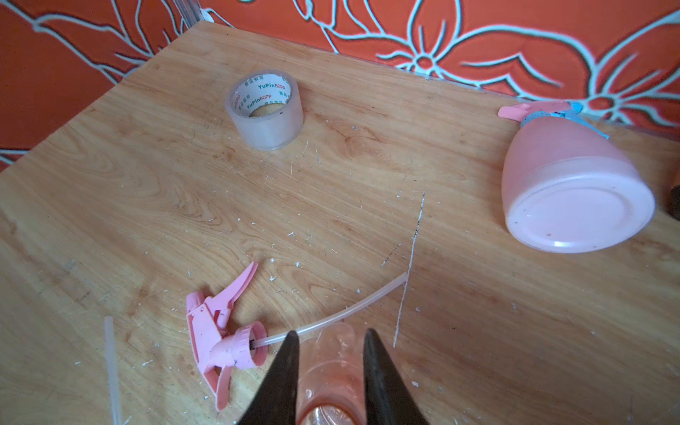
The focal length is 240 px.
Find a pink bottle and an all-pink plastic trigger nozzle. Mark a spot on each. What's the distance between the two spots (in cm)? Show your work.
Pink bottle: at (577, 195), depth ≈ 17.4 cm
All-pink plastic trigger nozzle: at (220, 350), depth ≈ 19.4 cm
Gap across the image ≈ 29.6 cm
Depth gap = 19.4 - 17.4 = 2.0 cm
Distance = sqrt(gap across the image^2 + depth gap^2) = sqrt(29.6^2 + 2.0^2) = 29.7 cm
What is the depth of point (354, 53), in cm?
41.9
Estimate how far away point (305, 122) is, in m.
0.335
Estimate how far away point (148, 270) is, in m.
0.252
